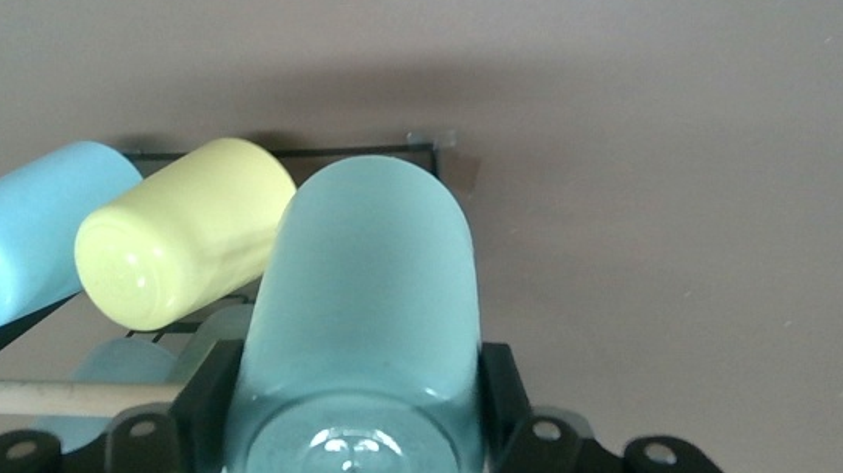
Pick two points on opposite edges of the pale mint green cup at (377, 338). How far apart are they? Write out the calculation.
True size ≈ 5.8 cm
Opposite edges: (246, 338), (480, 338)
Size in pixels = 480 − 246 = 234 px
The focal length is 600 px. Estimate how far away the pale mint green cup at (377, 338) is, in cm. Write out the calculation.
Depth = focal length × true size ÷ size in pixels = 600 × 5.8 ÷ 234 = 14.9 cm
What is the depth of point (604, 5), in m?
0.351
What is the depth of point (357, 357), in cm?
12.8
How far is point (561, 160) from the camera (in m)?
0.378
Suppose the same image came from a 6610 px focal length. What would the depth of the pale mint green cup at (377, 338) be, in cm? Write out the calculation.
Depth = focal length × true size ÷ size in pixels = 6610 × 5.8 ÷ 234 = 163.8 cm
